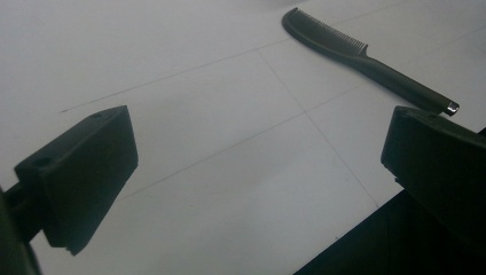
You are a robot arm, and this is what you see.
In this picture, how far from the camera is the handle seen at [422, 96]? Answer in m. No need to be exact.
0.26 m
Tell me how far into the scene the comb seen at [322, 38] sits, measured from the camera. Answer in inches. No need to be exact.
12 in
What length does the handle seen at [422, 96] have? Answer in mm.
120 mm
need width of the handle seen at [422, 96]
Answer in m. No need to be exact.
0.02 m
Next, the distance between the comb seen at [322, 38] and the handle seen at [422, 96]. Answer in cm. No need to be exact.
13 cm
